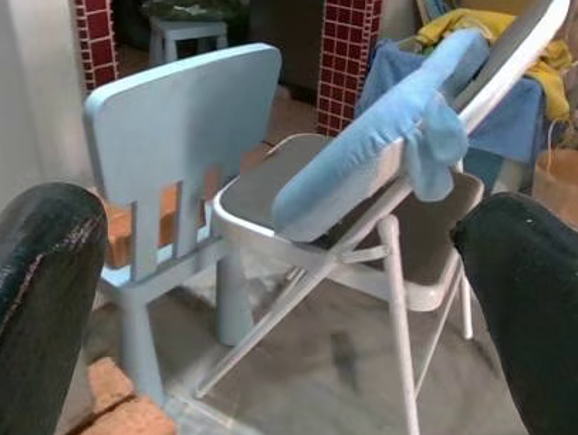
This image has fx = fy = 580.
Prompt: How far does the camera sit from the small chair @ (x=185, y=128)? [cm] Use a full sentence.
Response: The depth of the small chair @ (x=185, y=128) is 86.1 cm.

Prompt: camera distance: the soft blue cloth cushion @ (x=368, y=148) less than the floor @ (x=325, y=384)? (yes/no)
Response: yes

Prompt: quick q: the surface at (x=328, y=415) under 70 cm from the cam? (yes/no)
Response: no

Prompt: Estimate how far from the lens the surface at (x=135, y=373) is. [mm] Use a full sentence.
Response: The camera sees the surface at (x=135, y=373) at a depth of 1009 mm.

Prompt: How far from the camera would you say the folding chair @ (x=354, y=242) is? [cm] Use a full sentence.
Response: The distance between the lens and the folding chair @ (x=354, y=242) is 78.8 cm.

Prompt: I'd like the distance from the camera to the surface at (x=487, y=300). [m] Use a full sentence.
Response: The depth of the surface at (x=487, y=300) is 0.100 m.

